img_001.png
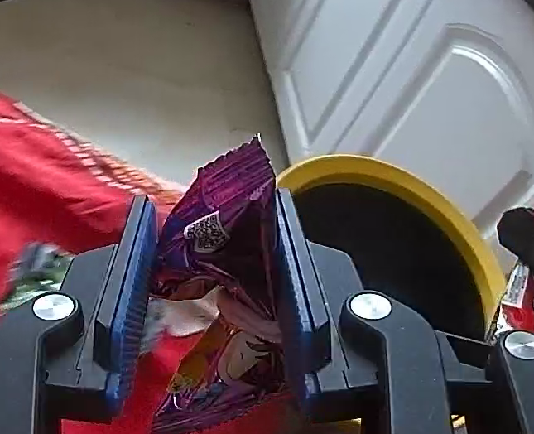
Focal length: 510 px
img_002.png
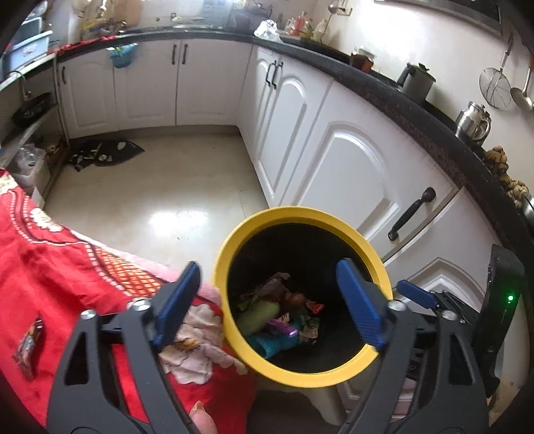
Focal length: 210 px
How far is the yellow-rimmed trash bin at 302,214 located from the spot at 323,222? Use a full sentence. The 3D distance between the yellow-rimmed trash bin at 302,214 and the spot at 323,222 comes to 1.6 inches.
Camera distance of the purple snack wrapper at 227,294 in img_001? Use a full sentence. Along the camera's viewing axis, the purple snack wrapper at 227,294 in img_001 is 4.5 inches out.
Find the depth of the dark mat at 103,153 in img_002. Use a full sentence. The depth of the dark mat at 103,153 in img_002 is 38.0 inches.
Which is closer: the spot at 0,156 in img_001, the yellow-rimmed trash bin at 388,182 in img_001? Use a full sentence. Between the spot at 0,156 in img_001 and the yellow-rimmed trash bin at 388,182 in img_001, the one that comes first in depth is the spot at 0,156 in img_001.
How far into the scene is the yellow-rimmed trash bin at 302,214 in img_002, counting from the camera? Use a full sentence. The yellow-rimmed trash bin at 302,214 in img_002 appears at a camera distance of 13.0 inches.
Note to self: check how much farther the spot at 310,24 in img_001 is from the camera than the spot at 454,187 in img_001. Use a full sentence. With the spot at 454,187 in img_001 set to zero depth, the spot at 310,24 in img_001 sits at 16.5 inches.
